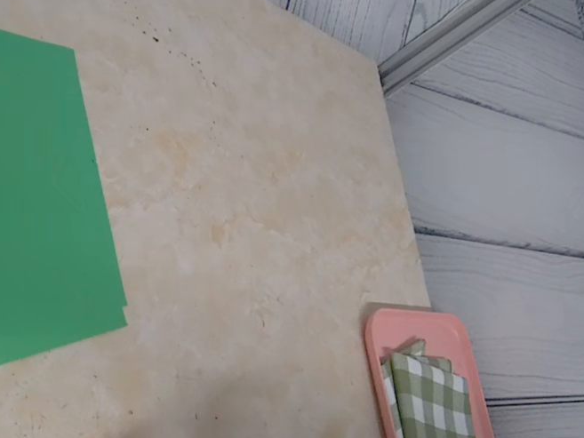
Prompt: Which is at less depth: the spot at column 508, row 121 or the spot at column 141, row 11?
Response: The spot at column 141, row 11.

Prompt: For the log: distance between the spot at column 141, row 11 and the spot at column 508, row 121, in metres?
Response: 0.47 m.

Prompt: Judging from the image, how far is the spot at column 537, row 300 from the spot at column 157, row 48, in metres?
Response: 0.50 m.

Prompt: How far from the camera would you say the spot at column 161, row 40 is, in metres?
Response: 0.55 m.

